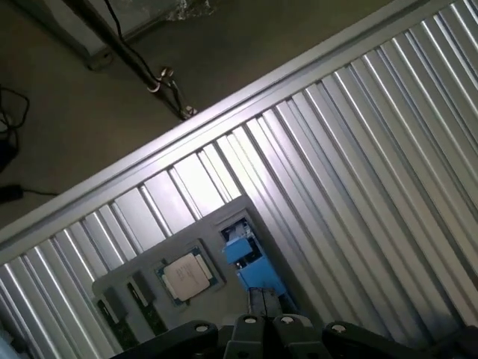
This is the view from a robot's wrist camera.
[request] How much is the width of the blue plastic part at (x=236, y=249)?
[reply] 15 mm
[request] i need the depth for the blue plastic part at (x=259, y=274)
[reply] 175 mm
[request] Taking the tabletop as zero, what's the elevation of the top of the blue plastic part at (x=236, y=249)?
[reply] 165 mm
